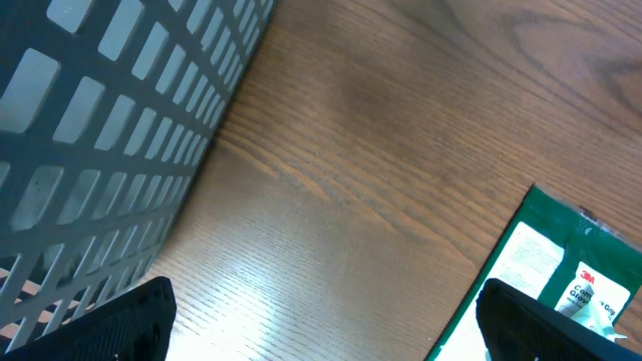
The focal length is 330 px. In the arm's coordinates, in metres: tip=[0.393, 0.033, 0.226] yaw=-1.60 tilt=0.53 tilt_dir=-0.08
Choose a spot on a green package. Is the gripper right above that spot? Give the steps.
Green package: pixel (560, 257)
Where the gripper would land: (313, 232)
Error right in the image ≈ 0.246 m
Error up in the image ≈ -0.021 m
Image right, in the arm's axes = (cos(yaw), sin(yaw)) = (cos(-1.60), sin(-1.60)) = (-0.029, -1.000)
Image up, in the arm's axes = (-sin(yaw), cos(yaw)) = (1.000, -0.029)
Move = error right × image right + error up × image up = 0.246 × (-0.029, -1.000) + (-0.021) × (1.000, -0.029) = (-0.028, -0.245) m
Goal = tip + move = (0.393, 0.033) + (-0.028, -0.245) = (0.365, -0.212) m
Length of the move = √((-0.028)² + (-0.245)²) = 0.247 m
Lined up (within 0.02 m)? 0.247 ≥ 0.02, so no
